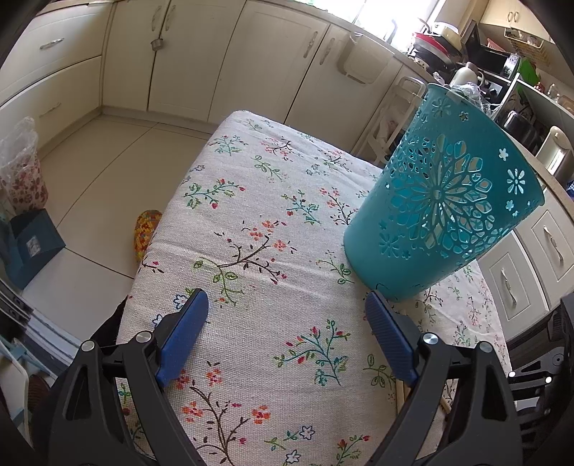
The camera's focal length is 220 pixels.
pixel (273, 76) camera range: 0.792 metres
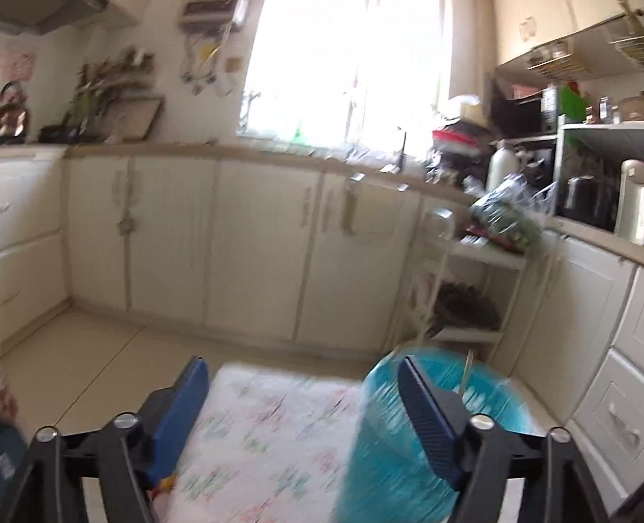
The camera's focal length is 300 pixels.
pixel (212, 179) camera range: 0.997 metres
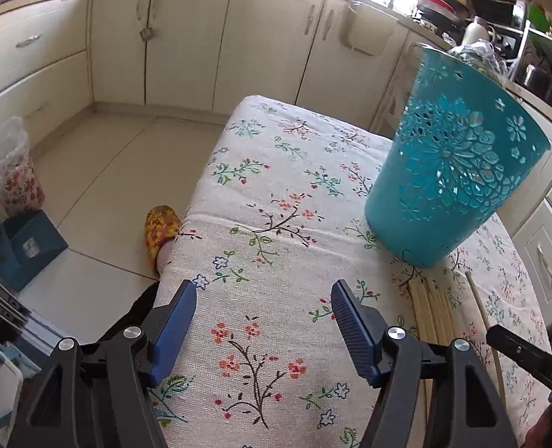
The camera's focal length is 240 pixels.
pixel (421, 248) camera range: 0.176 metres
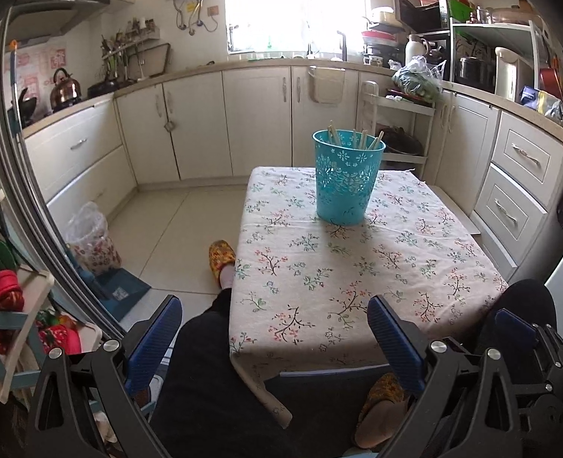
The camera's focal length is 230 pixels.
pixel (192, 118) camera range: 1.165 metres
